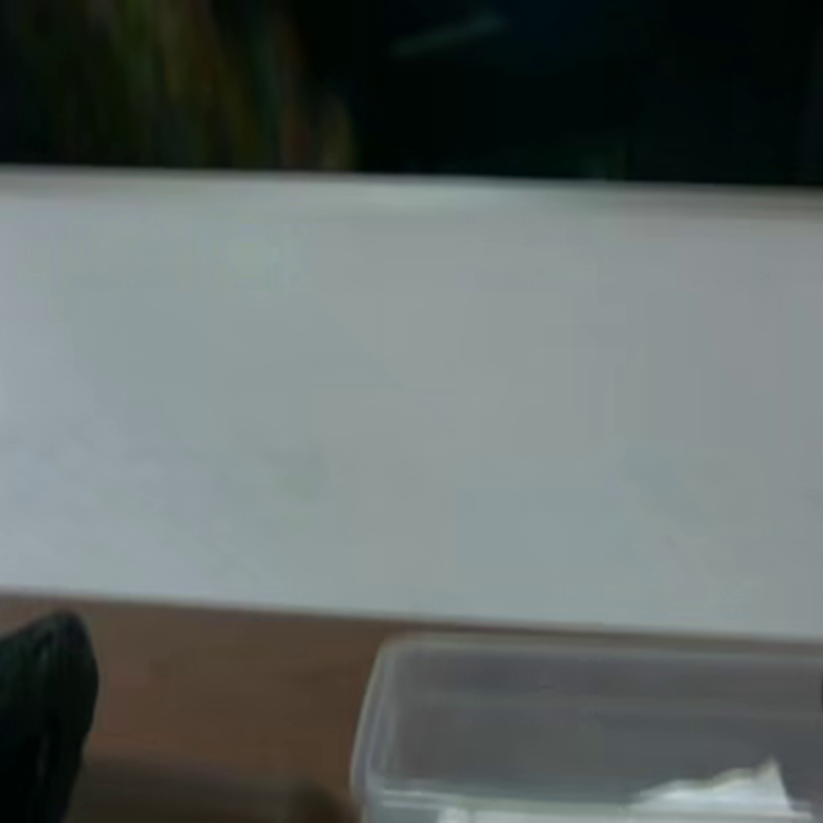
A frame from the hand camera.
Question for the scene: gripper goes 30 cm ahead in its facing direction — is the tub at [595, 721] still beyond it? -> no
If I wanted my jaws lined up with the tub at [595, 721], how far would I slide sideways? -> right by 7.9 cm
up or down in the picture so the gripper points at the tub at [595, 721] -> down
